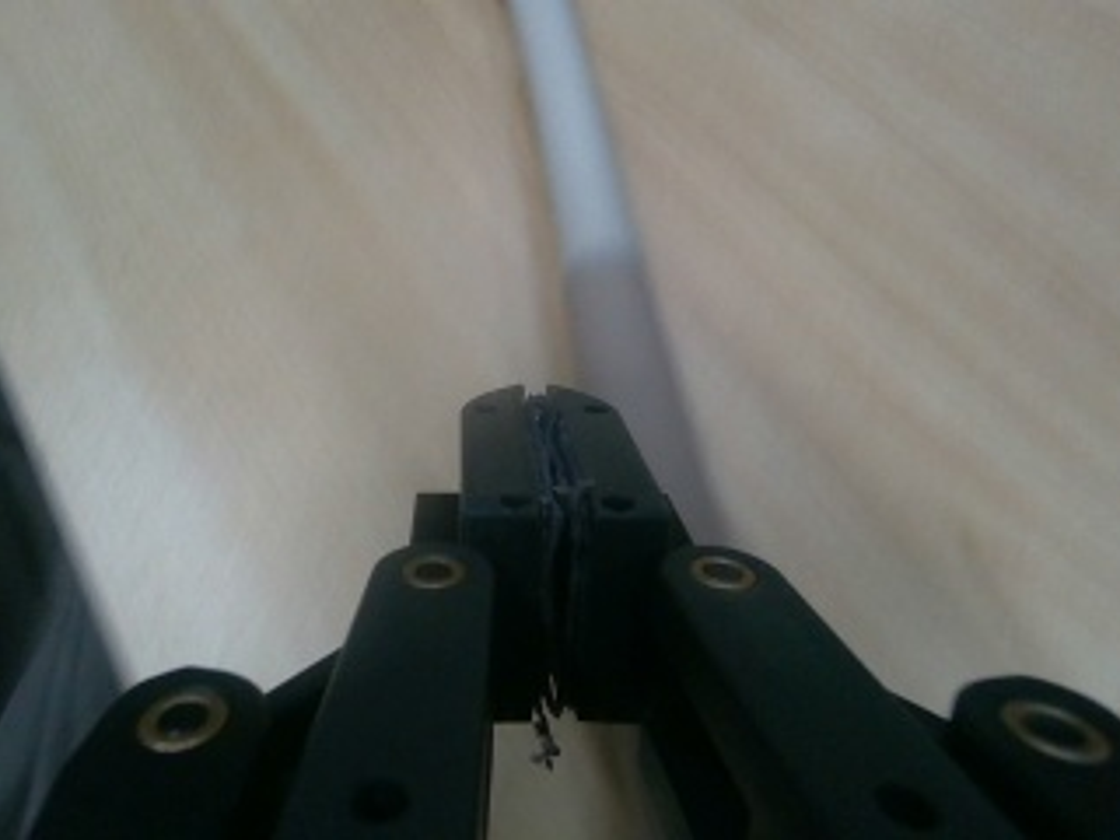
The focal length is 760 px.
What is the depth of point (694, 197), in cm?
15.8
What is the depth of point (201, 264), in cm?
15.6
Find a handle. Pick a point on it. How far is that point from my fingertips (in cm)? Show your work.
Where the fingertips would meet: pixel (517, 463), depth ≈ 11.2 cm
Handle: pixel (575, 159), depth ≈ 16.4 cm
Ahead = object depth − fingertip depth = 16.4 − 11.2 = 5.2 cm
Right of the fingertips ≈ 1.7 cm
Down from the fingertips ≈ -6.3 cm
Straight-line distance = √(ahead² + right² + down²) = √(5.2² + 1.7² + (-6.3)²) = 8.3 cm
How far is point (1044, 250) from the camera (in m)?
0.149
